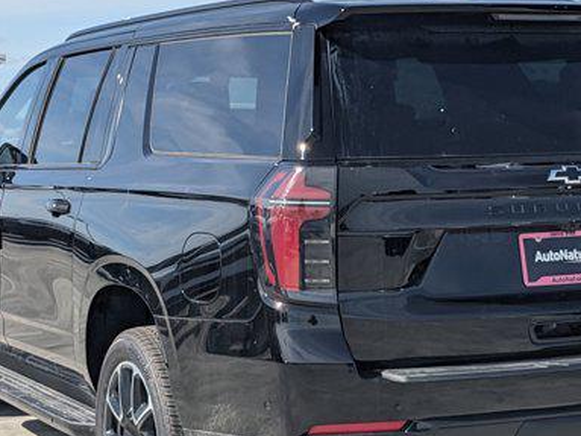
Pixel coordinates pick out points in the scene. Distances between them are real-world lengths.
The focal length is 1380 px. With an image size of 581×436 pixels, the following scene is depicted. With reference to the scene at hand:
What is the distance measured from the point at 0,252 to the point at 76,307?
3.40 feet

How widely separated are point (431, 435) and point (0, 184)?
304cm

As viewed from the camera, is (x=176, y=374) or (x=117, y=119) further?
(x=117, y=119)

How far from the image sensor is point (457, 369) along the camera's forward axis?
4051 millimetres

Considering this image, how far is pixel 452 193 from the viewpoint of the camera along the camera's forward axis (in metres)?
4.10

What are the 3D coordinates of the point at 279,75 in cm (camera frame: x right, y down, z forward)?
(-3, -45, 438)

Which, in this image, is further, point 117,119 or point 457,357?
point 117,119

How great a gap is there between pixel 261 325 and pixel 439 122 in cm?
82

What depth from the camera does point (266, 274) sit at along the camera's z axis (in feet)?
13.4

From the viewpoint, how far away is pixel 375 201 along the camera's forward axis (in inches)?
160

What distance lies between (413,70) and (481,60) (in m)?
0.25

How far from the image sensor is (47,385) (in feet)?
19.7

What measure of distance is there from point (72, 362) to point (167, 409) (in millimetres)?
1054

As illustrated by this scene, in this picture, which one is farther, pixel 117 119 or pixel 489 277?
pixel 117 119

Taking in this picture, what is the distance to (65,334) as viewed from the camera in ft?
18.2

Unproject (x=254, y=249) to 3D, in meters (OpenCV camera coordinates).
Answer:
(-0.11, 0.10, 4.14)

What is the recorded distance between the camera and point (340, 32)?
13.9 ft

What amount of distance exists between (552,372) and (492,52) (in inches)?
40.4

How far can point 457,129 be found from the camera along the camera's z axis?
4.22 metres

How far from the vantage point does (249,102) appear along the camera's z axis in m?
4.54

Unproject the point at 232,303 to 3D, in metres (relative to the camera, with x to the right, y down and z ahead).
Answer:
(-0.18, 0.26, 4.22)
